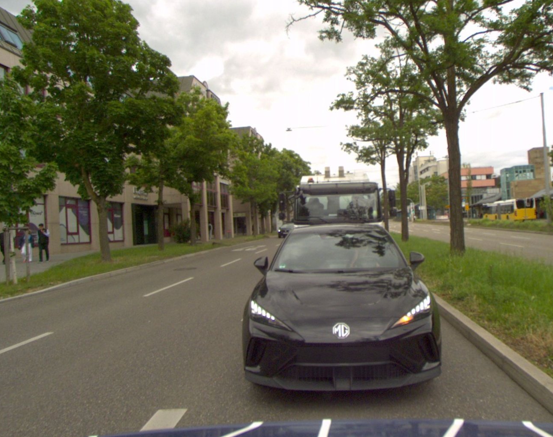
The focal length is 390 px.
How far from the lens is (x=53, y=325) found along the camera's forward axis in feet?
25.1

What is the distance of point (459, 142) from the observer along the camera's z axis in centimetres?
1121

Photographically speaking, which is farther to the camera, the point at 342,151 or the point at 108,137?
the point at 342,151

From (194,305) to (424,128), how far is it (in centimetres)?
1343

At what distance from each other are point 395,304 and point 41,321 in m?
7.36

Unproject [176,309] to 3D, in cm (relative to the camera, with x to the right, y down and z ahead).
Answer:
(-198, 188, 838)

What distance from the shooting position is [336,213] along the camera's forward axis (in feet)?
34.7

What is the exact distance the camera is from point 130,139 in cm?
1801

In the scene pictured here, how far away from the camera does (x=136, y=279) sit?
1381 centimetres

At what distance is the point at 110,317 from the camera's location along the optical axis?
803cm

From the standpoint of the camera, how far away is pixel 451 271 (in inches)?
343

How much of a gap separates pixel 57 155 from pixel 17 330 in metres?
12.8

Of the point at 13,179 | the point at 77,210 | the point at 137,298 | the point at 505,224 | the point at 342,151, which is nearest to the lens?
the point at 137,298

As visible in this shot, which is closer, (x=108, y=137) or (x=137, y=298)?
(x=137, y=298)

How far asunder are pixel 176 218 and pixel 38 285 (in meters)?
27.7

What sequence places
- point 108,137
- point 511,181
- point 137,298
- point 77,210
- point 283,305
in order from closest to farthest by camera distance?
point 283,305 → point 137,298 → point 108,137 → point 77,210 → point 511,181

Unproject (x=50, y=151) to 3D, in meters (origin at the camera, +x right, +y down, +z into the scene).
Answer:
(-9.16, -2.77, 17.68)

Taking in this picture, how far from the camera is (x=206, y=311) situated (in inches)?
312

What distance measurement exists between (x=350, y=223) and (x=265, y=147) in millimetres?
43624

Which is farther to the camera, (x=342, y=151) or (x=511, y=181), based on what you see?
(x=511, y=181)

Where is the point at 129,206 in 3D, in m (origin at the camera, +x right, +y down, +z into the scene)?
(-11.09, -0.92, 32.20)

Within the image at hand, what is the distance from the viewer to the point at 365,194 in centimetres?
909

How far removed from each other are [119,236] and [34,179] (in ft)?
63.7
